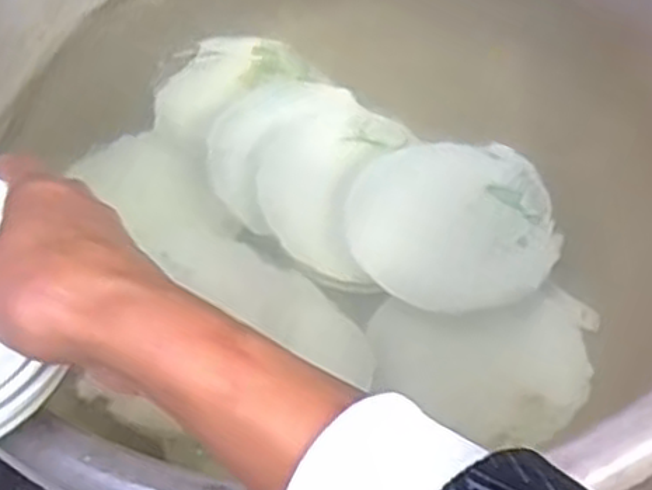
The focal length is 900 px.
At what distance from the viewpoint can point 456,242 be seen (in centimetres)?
64.0

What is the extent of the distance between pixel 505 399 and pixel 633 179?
0.194 meters

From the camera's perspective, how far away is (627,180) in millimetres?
664

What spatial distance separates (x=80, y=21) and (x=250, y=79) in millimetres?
138

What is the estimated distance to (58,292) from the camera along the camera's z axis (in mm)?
341

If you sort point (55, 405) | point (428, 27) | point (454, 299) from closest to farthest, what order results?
point (55, 405) → point (454, 299) → point (428, 27)

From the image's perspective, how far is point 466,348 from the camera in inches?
24.70

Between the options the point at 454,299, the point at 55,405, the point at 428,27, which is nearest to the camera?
the point at 55,405

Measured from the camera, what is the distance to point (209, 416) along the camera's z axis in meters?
0.313

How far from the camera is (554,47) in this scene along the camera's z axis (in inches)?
27.92

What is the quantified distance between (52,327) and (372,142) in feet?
1.258

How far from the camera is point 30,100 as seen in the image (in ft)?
2.223

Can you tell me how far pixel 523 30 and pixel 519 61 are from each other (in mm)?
24

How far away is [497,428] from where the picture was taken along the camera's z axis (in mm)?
604

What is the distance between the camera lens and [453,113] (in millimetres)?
752

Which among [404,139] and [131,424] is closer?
[131,424]

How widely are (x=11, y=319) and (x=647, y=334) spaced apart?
0.400 meters

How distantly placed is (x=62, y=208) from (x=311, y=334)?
0.257 meters

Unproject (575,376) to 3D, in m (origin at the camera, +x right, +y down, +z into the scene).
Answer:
(0.171, 0.090, 0.600)

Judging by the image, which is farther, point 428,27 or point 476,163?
point 428,27

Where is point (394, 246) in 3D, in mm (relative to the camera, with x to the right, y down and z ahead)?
(50, 1, 634)

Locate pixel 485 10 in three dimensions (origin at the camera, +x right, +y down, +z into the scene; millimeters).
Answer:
(131, -190, 733)
